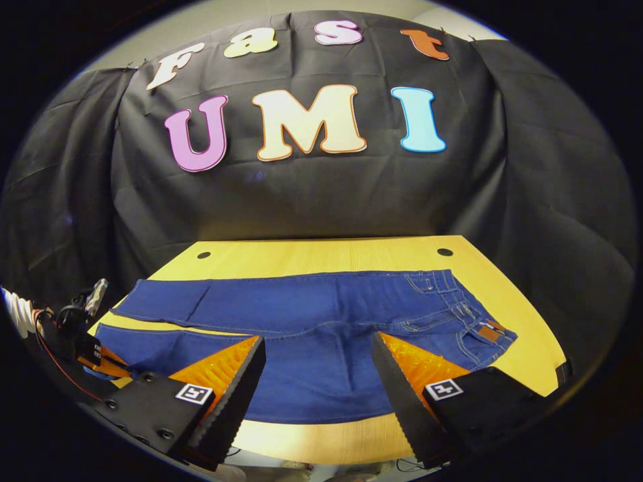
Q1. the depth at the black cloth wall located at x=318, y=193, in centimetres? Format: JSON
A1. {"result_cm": 61.4}

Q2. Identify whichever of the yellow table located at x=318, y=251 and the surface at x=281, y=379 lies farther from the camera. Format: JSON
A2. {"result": "yellow table located at x=318, y=251"}

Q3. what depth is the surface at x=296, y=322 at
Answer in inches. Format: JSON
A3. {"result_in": 14.4}

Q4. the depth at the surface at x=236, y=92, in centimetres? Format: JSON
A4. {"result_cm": 47.7}

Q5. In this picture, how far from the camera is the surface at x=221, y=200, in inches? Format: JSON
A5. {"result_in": 24.9}

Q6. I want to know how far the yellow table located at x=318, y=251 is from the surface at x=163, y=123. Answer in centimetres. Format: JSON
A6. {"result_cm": 78.1}

